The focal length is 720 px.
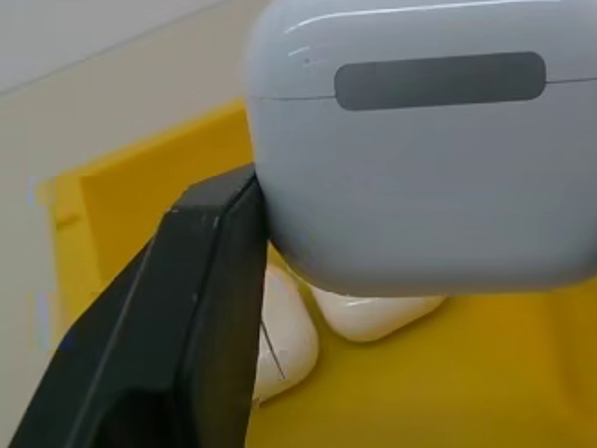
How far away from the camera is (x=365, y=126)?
85 mm

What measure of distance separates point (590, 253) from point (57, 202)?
0.175 meters

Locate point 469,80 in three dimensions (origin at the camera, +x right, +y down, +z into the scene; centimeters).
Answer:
(2.0, -1.6, 8.0)

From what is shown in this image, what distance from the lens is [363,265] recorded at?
0.092 m

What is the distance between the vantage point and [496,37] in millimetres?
78

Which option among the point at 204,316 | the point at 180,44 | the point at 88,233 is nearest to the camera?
the point at 204,316

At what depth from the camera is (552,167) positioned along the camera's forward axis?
3.22 inches

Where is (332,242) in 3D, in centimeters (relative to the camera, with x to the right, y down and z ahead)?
(0.5, 0.2, 9.2)

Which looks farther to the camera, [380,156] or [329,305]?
[329,305]

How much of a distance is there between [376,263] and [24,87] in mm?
503

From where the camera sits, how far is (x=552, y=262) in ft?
0.283

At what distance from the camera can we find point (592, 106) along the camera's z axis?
7.8 cm

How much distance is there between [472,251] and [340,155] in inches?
0.80

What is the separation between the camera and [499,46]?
0.255ft

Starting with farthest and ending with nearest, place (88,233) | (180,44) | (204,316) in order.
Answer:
(180,44) > (88,233) > (204,316)

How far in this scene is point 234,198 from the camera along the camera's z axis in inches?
3.51

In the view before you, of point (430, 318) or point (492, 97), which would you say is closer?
point (492, 97)

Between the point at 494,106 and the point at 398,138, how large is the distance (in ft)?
0.039

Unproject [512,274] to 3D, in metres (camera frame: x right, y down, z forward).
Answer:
(0.027, 0.006, 0.089)

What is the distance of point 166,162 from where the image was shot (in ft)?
0.752

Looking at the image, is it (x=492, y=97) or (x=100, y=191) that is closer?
(x=492, y=97)

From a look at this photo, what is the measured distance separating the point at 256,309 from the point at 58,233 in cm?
13.0
